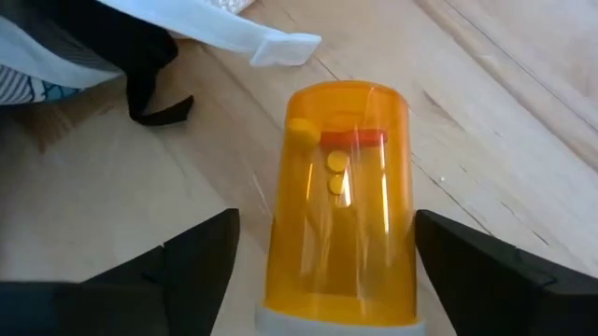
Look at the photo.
> Say the depth of the orange pill bottle near (346,205).
Roughly 90mm
> Find the real distance, not the image one, between the orange pill bottle near (346,205) and pixel (258,126).
Roughly 50mm
> How far are pixel (282,254) and pixel (211,245) from each other?
Roughly 22mm
> Depth estimate for pixel (349,46), please.
Roughly 123mm
